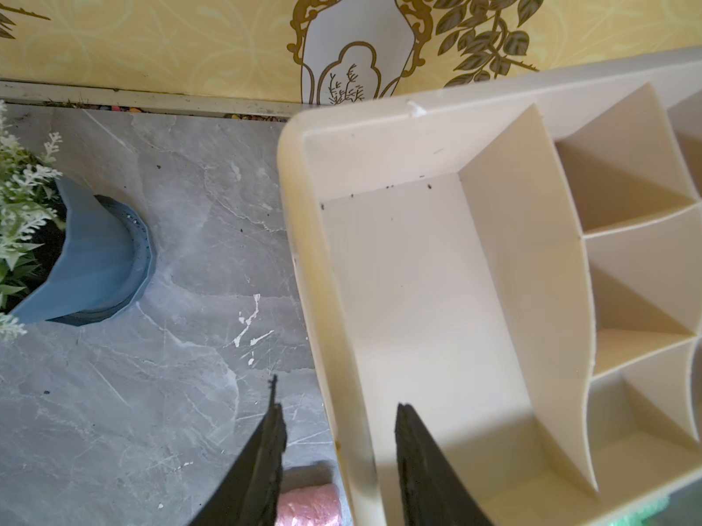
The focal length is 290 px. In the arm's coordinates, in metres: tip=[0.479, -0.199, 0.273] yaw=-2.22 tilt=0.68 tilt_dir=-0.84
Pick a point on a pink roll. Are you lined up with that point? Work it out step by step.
Pink roll: at (309, 503)
Spot straight below the gripper: (303, 347)
Error right in the picture ≈ 0.008 m
Error up in the picture ≈ -0.142 m
Picture right, in the arm's axes = (cos(yaw), sin(yaw)) = (cos(-2.22), sin(-2.22)) = (-0.605, -0.797)
Picture up, in the arm's axes = (-sin(yaw), cos(yaw)) = (0.797, -0.605)
Move = error right · picture right + error up · picture up = 0.008 · (-0.605, -0.797) + (-0.142) · (0.797, -0.605) = (-0.118, 0.080) m
Target = tip + move = (0.479, -0.199) + (-0.118, 0.080) = (0.361, -0.119) m
Distance to move = √((-0.118)² + 0.080²) = 0.143 m
Lined up (within 0.02 m)? 0.143 ≥ 0.02, so no
